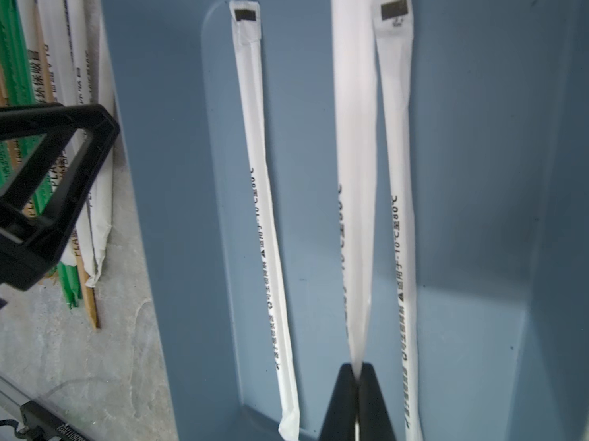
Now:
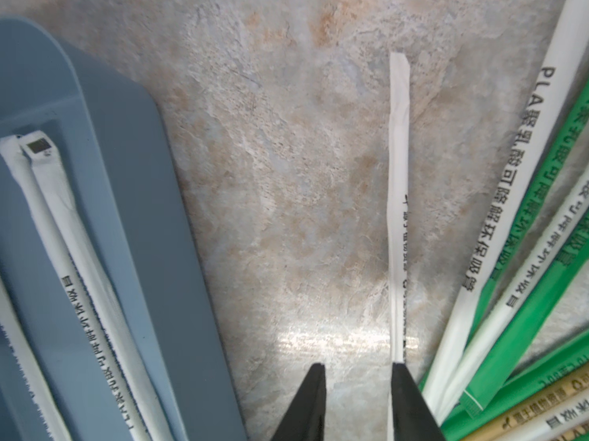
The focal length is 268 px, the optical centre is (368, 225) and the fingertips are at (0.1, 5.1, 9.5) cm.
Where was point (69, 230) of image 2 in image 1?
[400, 129]
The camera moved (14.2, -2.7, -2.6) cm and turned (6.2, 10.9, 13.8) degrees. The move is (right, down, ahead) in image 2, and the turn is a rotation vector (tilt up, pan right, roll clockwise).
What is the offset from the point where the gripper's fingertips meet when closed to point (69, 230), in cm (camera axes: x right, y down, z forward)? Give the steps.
Match in image 1: (400, 129)
Lens distortion: small
Without the rotation = (400, 129) rotated by (-6.2, -10.9, -13.8) degrees = (329, 162)
Shift in x = 329 - 69 = 260 px
Pixels from centre = 329 - 368 = -39 px
Depth = (focal length · move right - pixels from centre · move ahead) / shift = (268 · 14.2 - (-39) · (-2.6)) / 260 = (3805.6 - 101.4) / 260 = 3704.2 / 260 = 14.2 cm
Right of the camera = (x - centre x) · depth / focal length = (69 - 368) · 14.2 / 268 = -15.8 cm
Down from the camera = (y - centre y) · depth / focal length = (230 - 225) · 14.2 / 268 = 0.3 cm
Offset = (right, down, depth) - fingertips = (-15.8, 0.3, 14.2) - (0.1, 5.1, 9.5) = (-15.9, -4.8, 4.7) cm
Between the fingers? no
